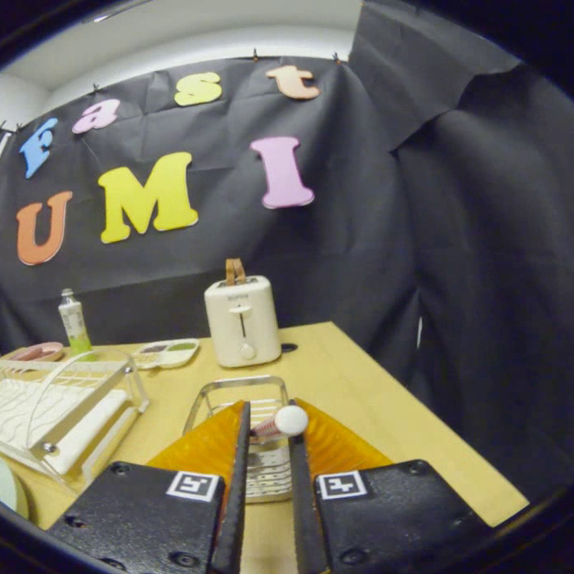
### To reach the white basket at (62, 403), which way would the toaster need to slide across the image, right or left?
left

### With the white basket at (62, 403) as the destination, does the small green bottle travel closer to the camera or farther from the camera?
closer

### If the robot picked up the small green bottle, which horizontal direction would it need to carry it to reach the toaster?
right

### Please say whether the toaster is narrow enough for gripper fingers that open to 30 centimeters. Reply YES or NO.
YES

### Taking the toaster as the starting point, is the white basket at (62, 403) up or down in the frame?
down

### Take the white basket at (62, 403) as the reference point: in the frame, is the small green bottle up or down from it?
up

